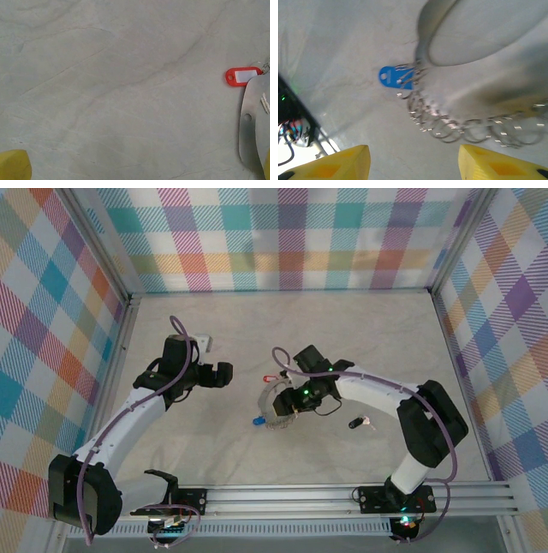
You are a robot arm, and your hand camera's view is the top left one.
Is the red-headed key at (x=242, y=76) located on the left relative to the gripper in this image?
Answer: no
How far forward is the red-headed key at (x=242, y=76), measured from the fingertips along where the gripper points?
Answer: about 7.1 inches
